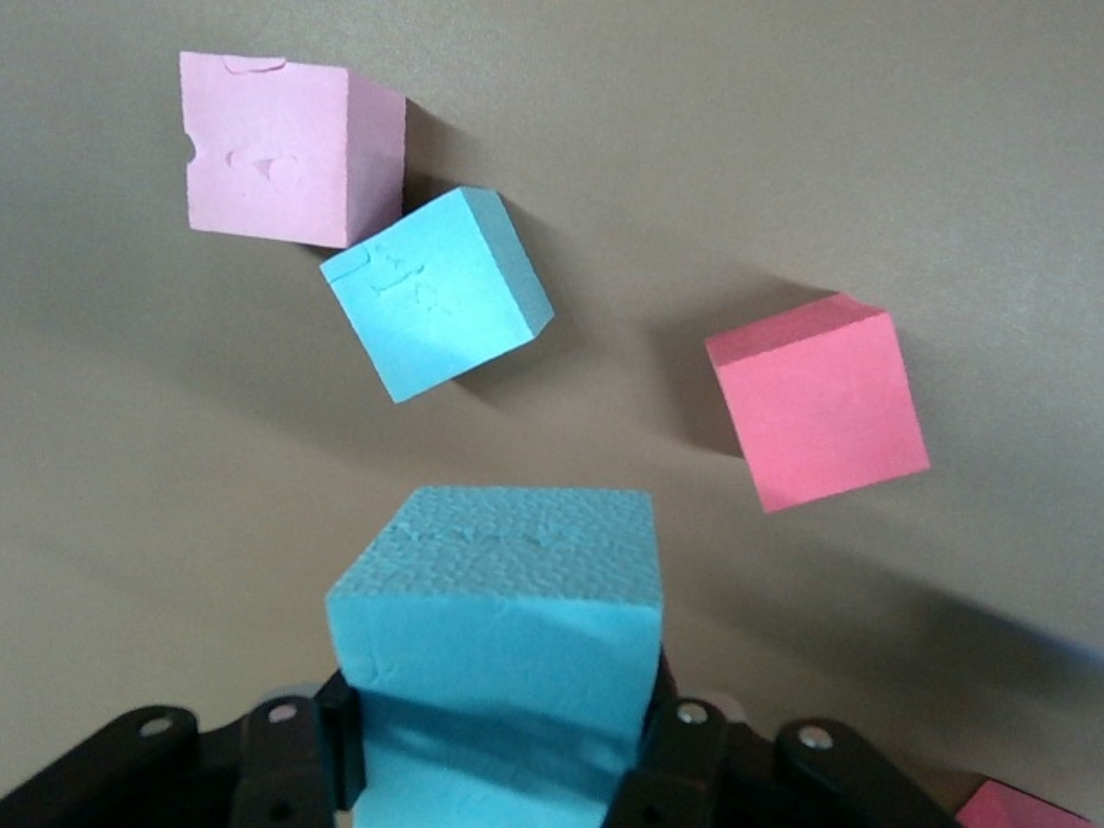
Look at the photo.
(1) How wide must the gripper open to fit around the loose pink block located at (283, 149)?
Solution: Something like 79 mm.
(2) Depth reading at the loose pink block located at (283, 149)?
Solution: That's 233 mm.
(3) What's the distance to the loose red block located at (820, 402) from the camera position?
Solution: Estimated at 232 mm.
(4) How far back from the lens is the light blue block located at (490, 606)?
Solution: Estimated at 113 mm.
